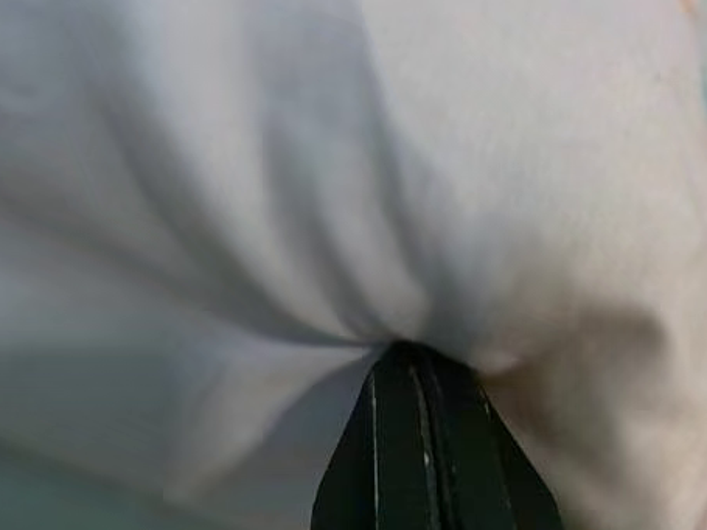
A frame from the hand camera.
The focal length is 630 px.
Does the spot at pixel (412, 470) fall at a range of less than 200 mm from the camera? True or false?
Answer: True
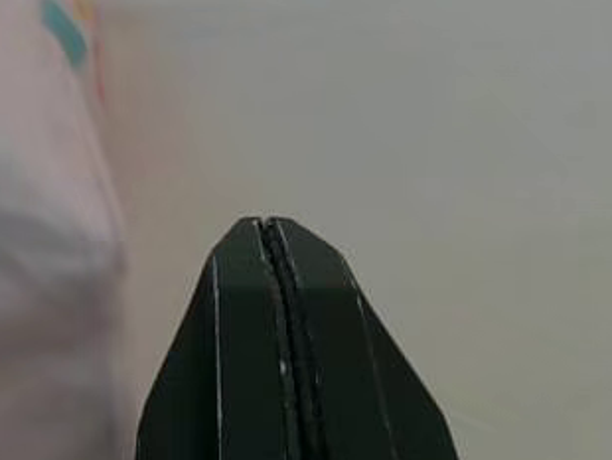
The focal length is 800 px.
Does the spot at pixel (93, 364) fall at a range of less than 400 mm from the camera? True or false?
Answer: True
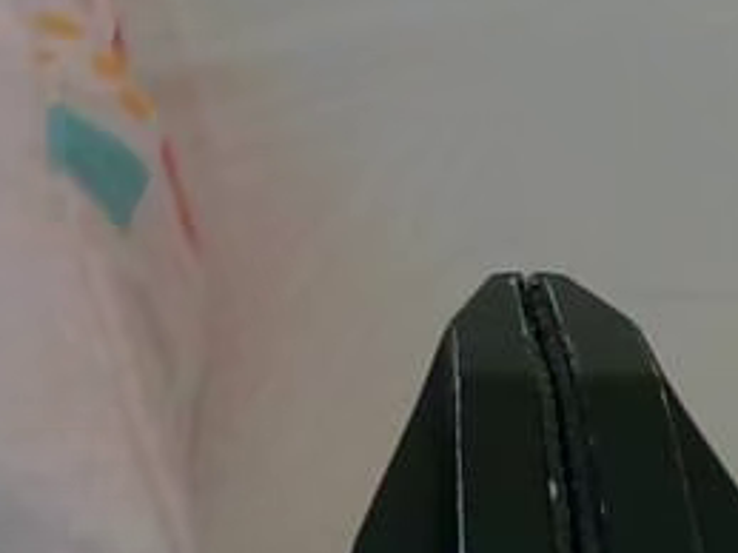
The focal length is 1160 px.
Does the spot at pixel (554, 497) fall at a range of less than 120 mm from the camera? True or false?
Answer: True
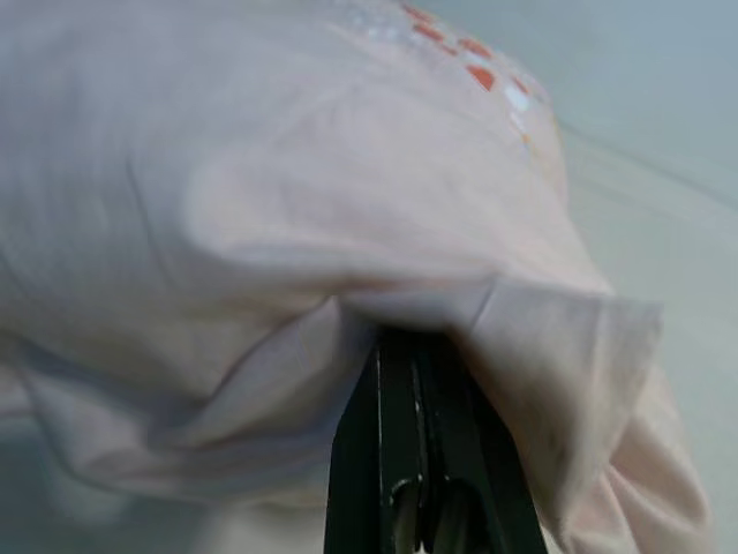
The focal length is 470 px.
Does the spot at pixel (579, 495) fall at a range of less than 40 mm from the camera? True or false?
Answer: False
